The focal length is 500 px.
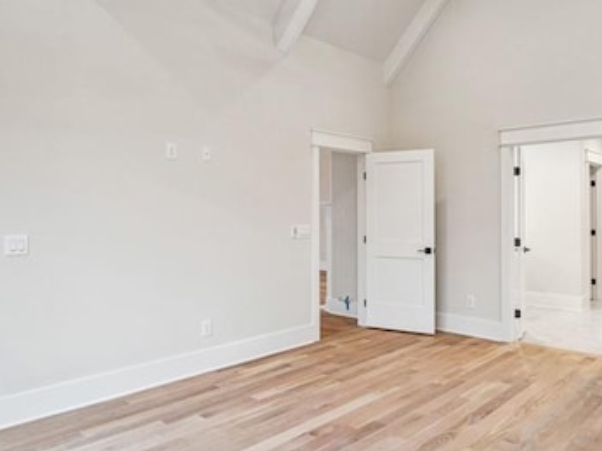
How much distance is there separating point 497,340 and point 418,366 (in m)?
1.33

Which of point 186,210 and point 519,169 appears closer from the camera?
point 186,210

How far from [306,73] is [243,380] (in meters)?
3.08

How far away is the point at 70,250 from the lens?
357cm

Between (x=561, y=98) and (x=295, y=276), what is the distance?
3150mm

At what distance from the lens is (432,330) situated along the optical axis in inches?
213

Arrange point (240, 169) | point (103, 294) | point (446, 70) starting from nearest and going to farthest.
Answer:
1. point (103, 294)
2. point (240, 169)
3. point (446, 70)

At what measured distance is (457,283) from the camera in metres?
5.55

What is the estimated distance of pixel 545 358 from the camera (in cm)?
455

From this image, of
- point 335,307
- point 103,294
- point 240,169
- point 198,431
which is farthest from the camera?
point 335,307

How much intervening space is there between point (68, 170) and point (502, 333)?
14.2 feet

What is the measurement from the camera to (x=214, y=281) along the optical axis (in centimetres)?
439

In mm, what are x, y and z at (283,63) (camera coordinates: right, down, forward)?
(-156, -1590, 4959)

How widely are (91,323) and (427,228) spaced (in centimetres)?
344

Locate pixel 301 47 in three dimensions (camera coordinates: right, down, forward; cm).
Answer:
(1, -181, 514)

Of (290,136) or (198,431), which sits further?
(290,136)

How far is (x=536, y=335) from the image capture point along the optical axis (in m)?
5.44

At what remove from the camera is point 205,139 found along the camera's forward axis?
4313 mm

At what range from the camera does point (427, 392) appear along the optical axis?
369 cm

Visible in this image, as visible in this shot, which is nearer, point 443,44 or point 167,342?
point 167,342

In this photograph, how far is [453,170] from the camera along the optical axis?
5569mm

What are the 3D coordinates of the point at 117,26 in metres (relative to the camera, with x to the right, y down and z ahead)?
(-1.33, -1.45, 3.77)

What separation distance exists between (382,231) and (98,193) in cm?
317
